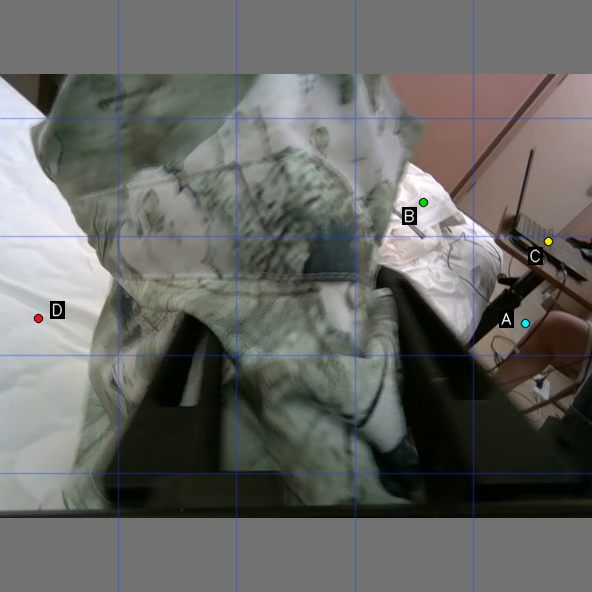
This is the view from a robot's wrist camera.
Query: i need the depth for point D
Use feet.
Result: 1.5 feet
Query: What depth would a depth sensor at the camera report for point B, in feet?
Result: 4.5 feet
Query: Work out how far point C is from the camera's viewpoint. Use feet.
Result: 4.3 feet
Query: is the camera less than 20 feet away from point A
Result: yes
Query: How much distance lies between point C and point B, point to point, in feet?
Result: 1.3 feet
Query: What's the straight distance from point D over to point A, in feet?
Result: 9.4 feet
